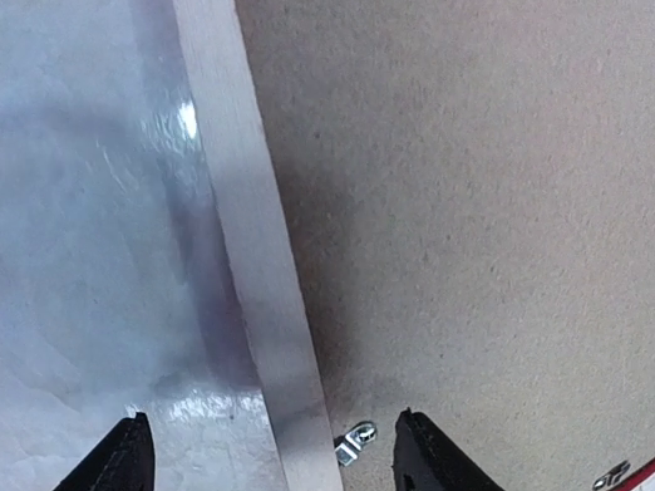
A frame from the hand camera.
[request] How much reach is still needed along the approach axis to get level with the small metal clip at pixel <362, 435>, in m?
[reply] 0.021 metres
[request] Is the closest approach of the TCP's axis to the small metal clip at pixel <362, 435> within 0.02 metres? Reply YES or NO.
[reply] NO
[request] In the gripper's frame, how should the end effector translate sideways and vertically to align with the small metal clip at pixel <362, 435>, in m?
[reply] 0.029 metres right, then 0.029 metres down
